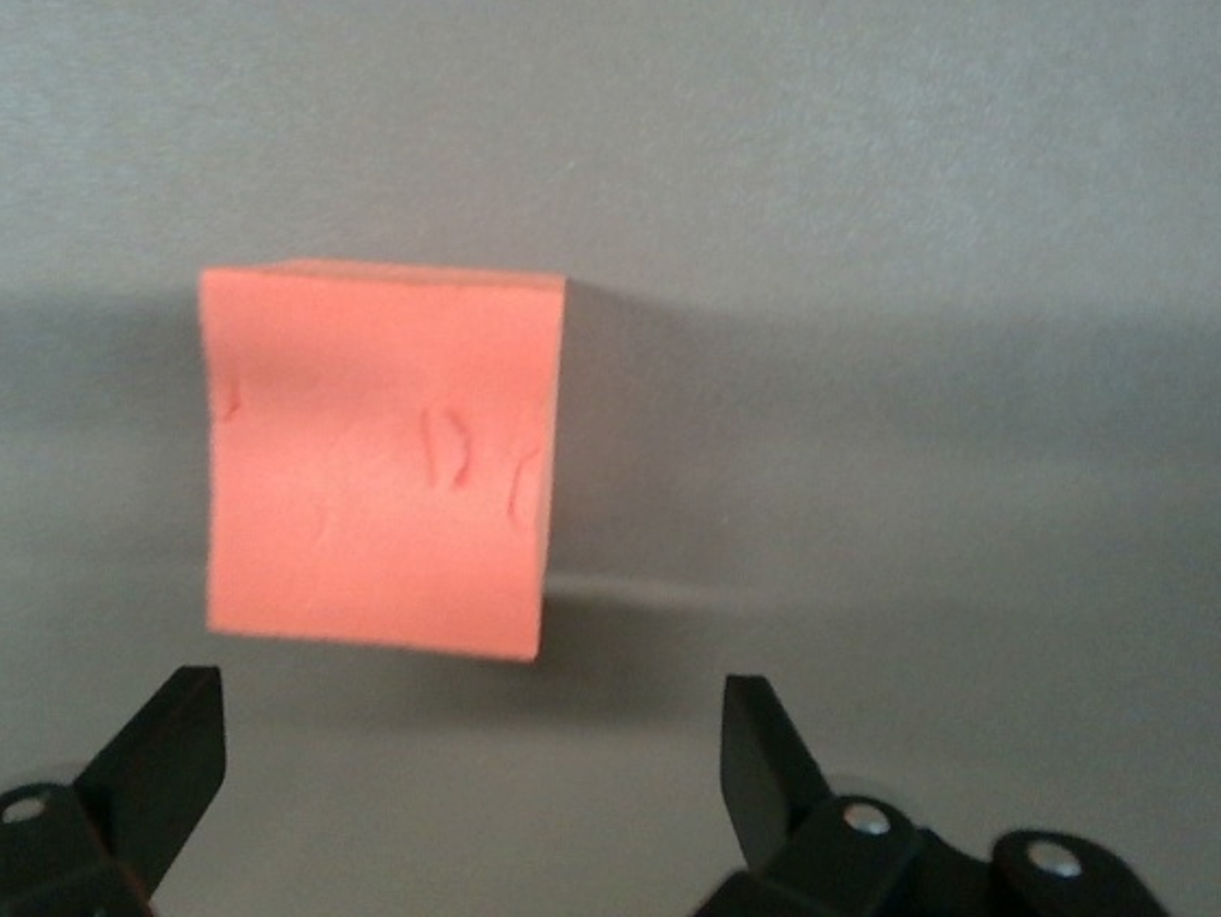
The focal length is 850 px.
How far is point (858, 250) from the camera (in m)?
0.182
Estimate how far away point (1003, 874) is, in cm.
9.6
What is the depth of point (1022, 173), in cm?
17.8
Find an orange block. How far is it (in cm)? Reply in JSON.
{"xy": [381, 458], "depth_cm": 13.5}
